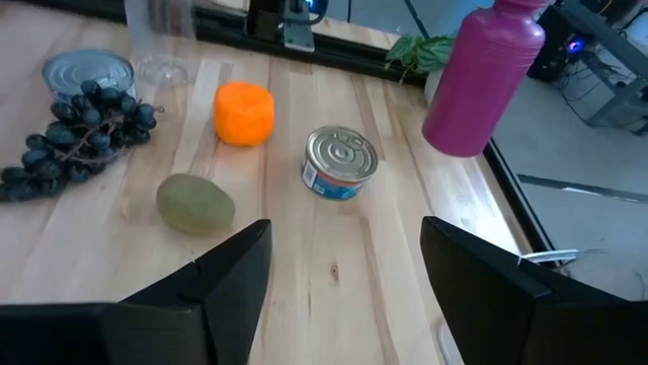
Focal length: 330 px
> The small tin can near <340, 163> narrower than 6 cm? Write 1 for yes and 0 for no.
0
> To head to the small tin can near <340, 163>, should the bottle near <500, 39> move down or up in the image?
Down.
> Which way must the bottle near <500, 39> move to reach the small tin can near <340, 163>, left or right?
Left.
